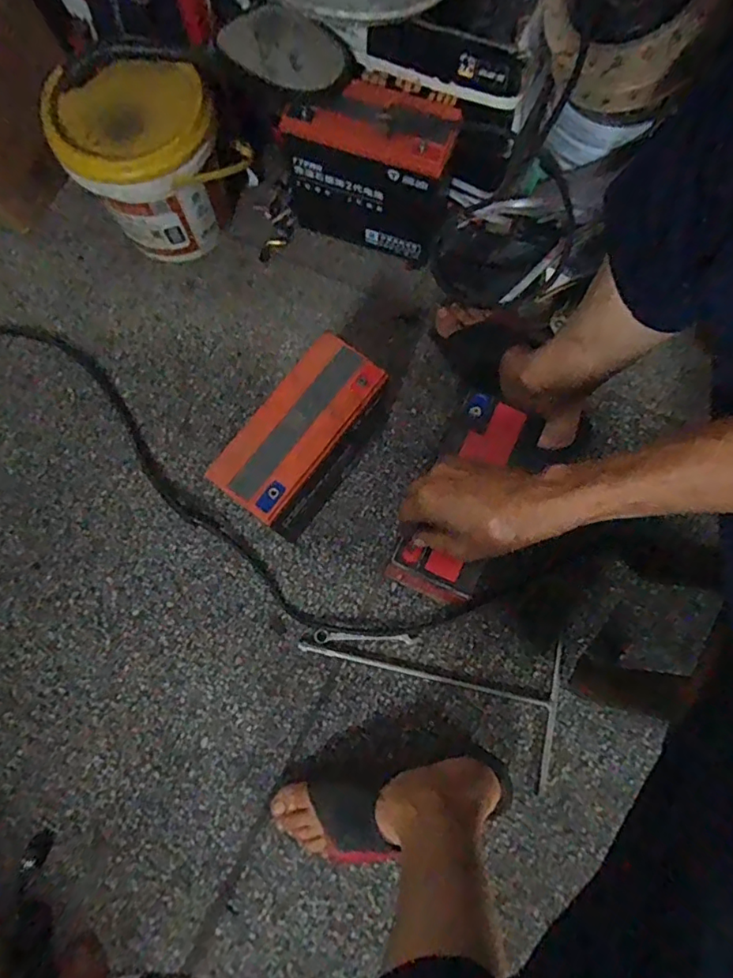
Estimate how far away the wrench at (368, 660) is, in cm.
60.1
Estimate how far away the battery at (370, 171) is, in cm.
64.6
